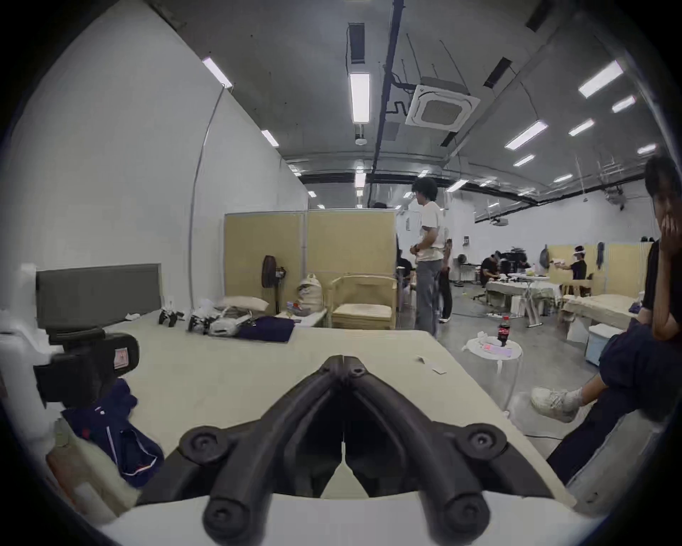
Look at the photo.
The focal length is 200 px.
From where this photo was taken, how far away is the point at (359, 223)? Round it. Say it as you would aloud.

two hundred seven centimetres

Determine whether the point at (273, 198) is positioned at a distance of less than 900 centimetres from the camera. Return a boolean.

true

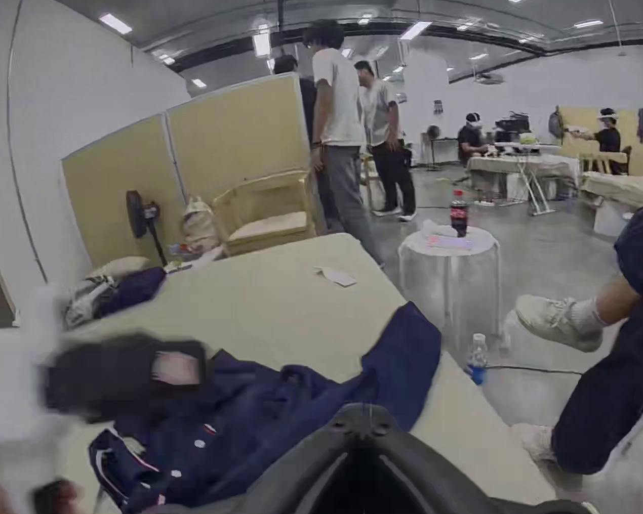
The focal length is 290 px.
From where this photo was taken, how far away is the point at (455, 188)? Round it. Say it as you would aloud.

four hundred twenty-seven centimetres

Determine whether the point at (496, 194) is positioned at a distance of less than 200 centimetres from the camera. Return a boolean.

false

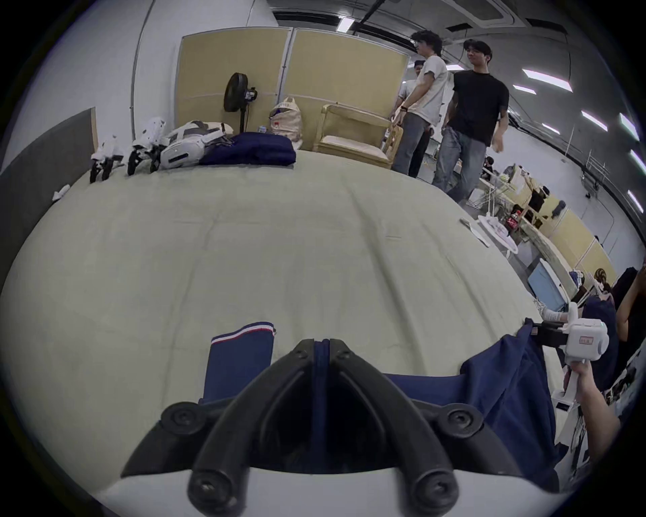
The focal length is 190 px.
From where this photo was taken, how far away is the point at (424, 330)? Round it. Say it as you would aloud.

twenty-two centimetres

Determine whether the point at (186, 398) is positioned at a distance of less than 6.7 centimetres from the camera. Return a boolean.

false

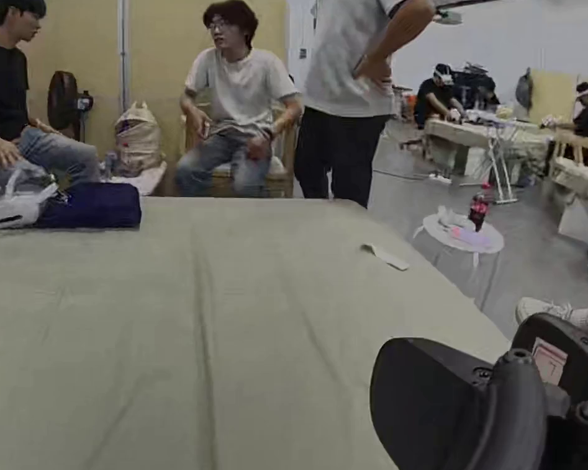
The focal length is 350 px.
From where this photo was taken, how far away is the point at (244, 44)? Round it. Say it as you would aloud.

one hundred fifty centimetres

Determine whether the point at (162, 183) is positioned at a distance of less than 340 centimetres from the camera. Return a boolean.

true

